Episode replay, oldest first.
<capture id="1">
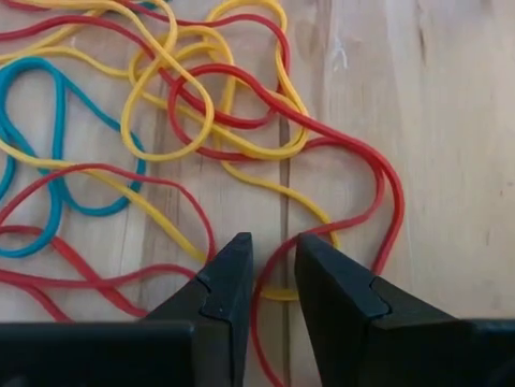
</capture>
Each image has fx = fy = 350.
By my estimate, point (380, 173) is one hundred sixteen millimetres from the camera.
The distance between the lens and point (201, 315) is sixty millimetres.
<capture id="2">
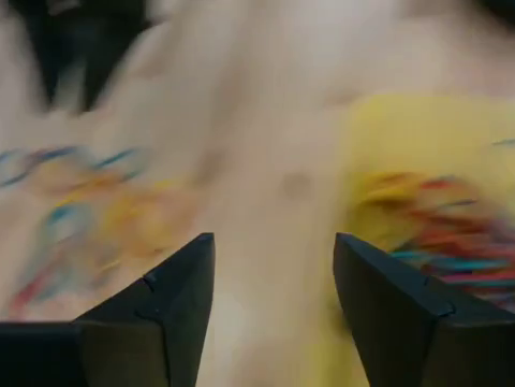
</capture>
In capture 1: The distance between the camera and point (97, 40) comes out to one hundred thirty-one millimetres.
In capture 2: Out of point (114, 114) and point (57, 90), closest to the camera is point (57, 90).
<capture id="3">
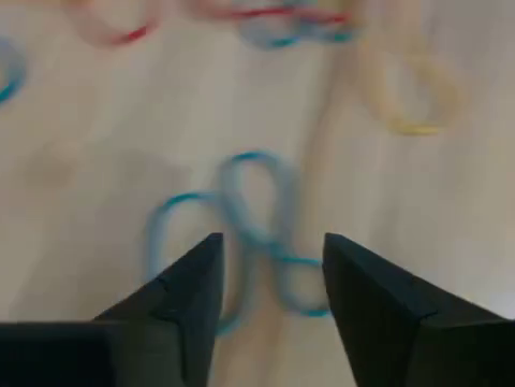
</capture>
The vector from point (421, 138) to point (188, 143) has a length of one hundred eleven millimetres.
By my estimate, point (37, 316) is one hundred twenty-six millimetres from the camera.
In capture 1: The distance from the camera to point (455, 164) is one hundred twenty-one millimetres.
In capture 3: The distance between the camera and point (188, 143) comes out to one hundred forty-eight millimetres.
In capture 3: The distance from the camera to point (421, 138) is one hundred seventy millimetres.
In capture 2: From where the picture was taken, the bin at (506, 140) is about two hundred forty-eight millimetres away.
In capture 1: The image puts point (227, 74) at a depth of one hundred twenty-four millimetres.
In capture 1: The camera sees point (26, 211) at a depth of one hundred ten millimetres.
